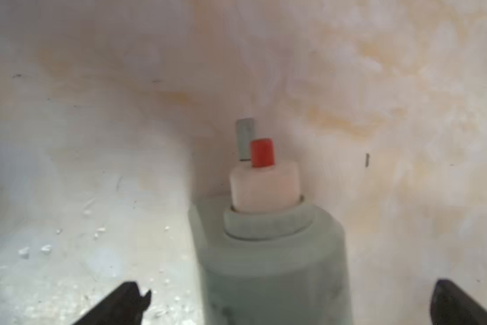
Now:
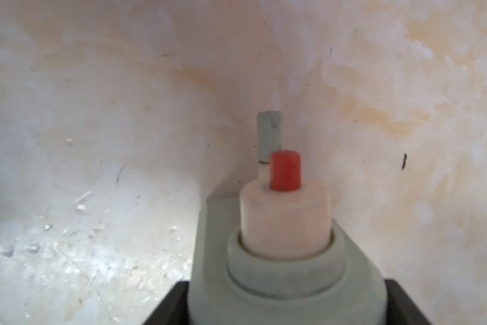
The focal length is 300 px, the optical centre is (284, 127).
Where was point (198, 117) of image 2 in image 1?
[184, 130]
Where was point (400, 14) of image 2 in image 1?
[349, 36]
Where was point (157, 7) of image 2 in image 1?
[147, 43]
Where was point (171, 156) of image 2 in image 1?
[162, 165]
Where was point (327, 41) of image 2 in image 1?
[289, 62]
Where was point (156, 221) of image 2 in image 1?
[151, 222]
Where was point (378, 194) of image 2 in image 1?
[346, 190]
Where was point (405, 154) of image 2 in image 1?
[367, 154]
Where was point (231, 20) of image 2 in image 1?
[208, 50]
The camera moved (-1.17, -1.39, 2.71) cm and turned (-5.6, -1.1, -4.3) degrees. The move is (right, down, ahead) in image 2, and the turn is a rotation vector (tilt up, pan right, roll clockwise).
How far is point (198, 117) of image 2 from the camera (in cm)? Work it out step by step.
Match in image 1: (184, 130)
Lens distortion: small
Without the rotation = (184, 130) rotated by (5.6, 1.1, 4.3) degrees = (191, 93)
Shift in y = 93 - 117 = -24 px
Pixels from centre = 93 - 127 = -34 px
Depth = (focal length × move down - pixels from centre × move ahead) / shift = (300 × (-1.39) - (-34) × 2.71) / (-24) = (-417 - (-92.14)) / (-24) = -324.86 / (-24) = 13.5 cm
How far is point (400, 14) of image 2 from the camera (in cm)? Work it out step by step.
Match in image 1: (349, 36)
Lens distortion: small, but non-square pixels can throw off triangulation
Depth ≈ 16.4 cm
